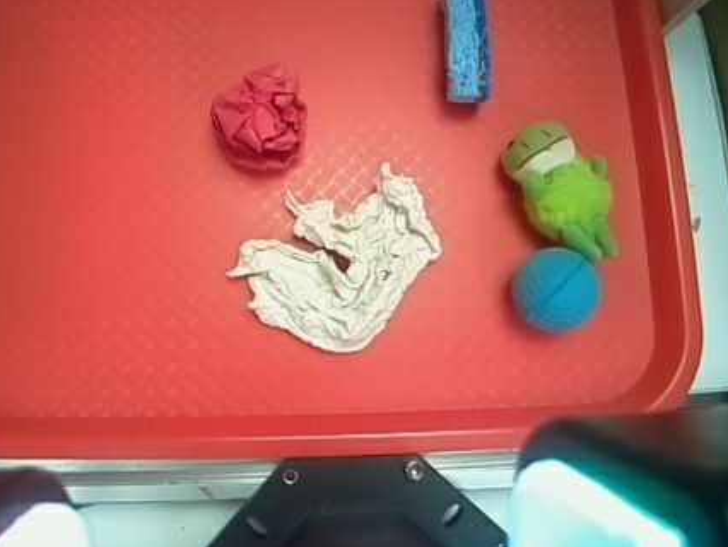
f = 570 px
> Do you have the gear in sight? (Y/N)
N
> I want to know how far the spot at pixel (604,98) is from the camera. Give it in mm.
About 325mm
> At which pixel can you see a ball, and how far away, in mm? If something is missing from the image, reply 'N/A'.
(556,288), 270mm
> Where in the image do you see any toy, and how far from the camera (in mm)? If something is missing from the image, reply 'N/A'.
(563,187), 281mm
